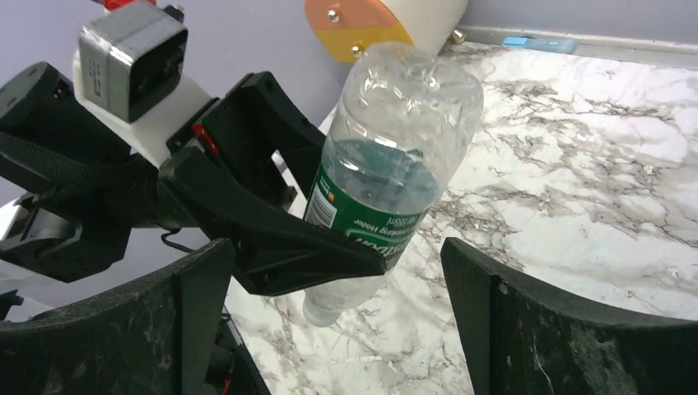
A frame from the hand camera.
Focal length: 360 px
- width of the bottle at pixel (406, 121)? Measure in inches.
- 2.4 inches
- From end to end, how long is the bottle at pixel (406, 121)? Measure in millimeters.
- 98 millimeters
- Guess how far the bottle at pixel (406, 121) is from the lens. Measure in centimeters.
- 14.9 centimeters
